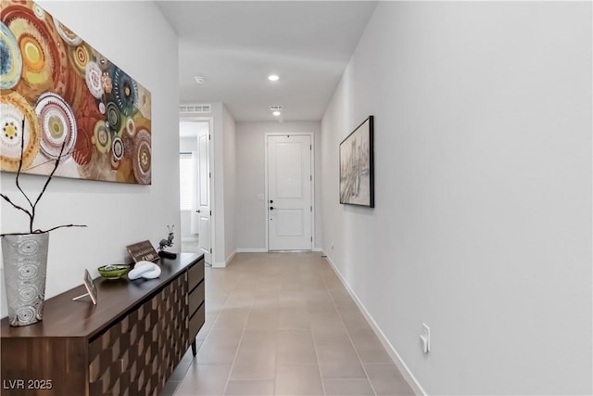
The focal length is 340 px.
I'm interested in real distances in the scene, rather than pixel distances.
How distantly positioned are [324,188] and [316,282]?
2.20 metres

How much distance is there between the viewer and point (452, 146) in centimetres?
149

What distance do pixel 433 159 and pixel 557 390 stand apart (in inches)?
41.2

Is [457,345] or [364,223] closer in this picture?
[457,345]

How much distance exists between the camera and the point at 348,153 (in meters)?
3.78

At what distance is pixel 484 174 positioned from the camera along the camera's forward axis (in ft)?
4.09

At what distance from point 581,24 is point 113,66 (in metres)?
2.10

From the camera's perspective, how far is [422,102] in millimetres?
1812

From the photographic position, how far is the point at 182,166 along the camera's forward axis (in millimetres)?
9289

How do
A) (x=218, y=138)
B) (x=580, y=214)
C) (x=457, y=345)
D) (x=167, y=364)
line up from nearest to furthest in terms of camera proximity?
(x=580, y=214) < (x=457, y=345) < (x=167, y=364) < (x=218, y=138)

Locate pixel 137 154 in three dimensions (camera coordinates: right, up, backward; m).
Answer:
(-1.04, 0.29, -2.22)

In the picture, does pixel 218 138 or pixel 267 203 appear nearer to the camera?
pixel 218 138

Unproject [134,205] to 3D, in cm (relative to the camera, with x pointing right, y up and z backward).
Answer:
(-107, -5, -224)

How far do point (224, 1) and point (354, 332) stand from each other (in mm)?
2861

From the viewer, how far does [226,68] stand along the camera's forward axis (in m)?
3.99

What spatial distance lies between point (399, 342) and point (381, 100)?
1.74 metres

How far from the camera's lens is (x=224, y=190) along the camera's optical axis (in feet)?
18.8

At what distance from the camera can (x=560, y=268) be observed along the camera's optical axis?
915 mm

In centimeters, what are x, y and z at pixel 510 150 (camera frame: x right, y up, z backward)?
(69, 15, -110)

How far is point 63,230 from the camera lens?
1532mm

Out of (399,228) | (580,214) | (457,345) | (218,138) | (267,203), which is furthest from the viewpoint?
(267,203)

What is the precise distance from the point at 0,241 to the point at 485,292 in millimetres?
1750
